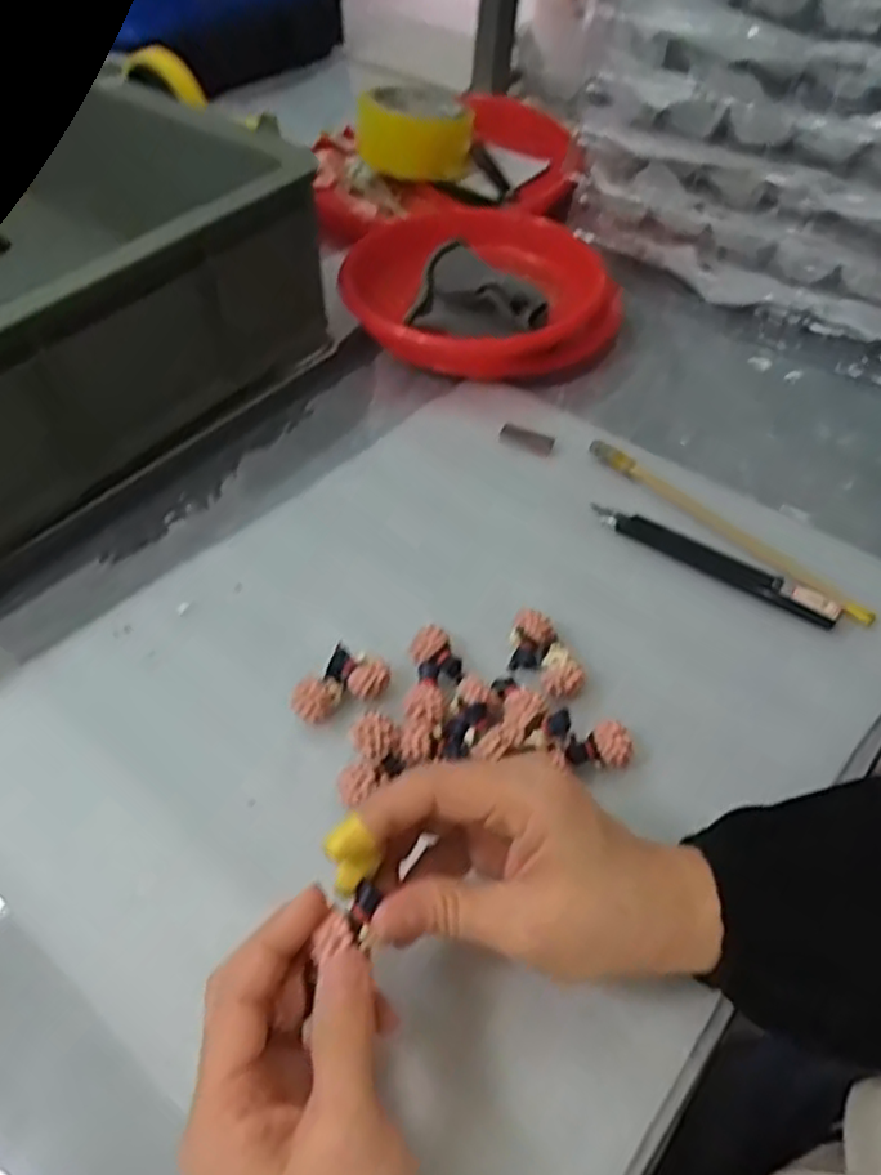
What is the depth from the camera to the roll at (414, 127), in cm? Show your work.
Opposite edges: (355, 130), (473, 130)
Physical size across the line of sight ≈ 10.7 cm
Size in the image = 473 − 355 = 118 px
Focal length ≈ 800 px
Depth = focal length × physical size ÷ size in the image = 800 × 10.7 ÷ 118 = 72.5 cm
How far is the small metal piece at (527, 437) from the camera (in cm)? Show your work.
Opposite edges: (500, 431), (553, 448)
Physical size across the line of sight ≈ 3.5 cm
Size in the image = √((553 − 500)² + (448 − 431)²) = 56 px
Depth = focal length × physical size ÷ size in the image = 800 × 3.5 ÷ 56 = 50.0 cm
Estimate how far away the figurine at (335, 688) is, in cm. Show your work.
Opposite edges: (308, 723), (375, 657)
Physical size across the line of sight ≈ 4.4 cm
Size in the image = √((375 − 308)² + (723 − 657)²) = 94 px
Depth = focal length × physical size ÷ size in the image = 800 × 4.4 ÷ 94 = 37.4 cm
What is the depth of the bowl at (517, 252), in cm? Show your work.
Opposite edges: (339, 290), (618, 290)
Physical size across the line of sight ≈ 19.2 cm
Size in the image = 618 − 339 = 279 px
Depth = focal length × physical size ÷ size in the image = 800 × 19.2 ÷ 279 = 55.1 cm
